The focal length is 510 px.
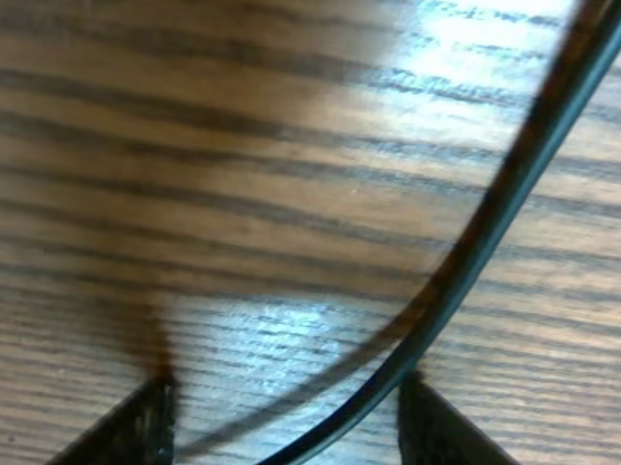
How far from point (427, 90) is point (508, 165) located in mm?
17

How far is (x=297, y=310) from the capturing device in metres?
0.087

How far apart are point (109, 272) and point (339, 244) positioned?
3.8 cm

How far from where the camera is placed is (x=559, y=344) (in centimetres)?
9.2

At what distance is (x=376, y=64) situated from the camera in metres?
0.069

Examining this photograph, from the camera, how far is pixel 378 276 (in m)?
0.085

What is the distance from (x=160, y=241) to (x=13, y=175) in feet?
0.080

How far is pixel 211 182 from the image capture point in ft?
0.250

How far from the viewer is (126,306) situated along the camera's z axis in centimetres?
8.7

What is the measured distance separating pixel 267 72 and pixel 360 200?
0.024 metres

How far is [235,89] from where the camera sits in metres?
0.070

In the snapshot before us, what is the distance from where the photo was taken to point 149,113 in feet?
0.233

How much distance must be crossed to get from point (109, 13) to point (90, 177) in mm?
24

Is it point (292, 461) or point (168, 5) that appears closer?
point (168, 5)

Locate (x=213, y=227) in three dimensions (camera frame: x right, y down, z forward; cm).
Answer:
(-1.5, -0.1, 8.0)

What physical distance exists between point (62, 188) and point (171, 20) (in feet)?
0.102

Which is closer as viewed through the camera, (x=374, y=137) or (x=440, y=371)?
(x=374, y=137)

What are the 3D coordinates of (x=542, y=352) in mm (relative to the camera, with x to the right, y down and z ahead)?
(42, 22, 93)

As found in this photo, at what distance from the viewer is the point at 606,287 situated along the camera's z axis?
8.6cm

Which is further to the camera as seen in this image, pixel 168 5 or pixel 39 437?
pixel 39 437

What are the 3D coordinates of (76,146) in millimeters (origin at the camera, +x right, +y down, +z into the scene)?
(-35, -13, 73)
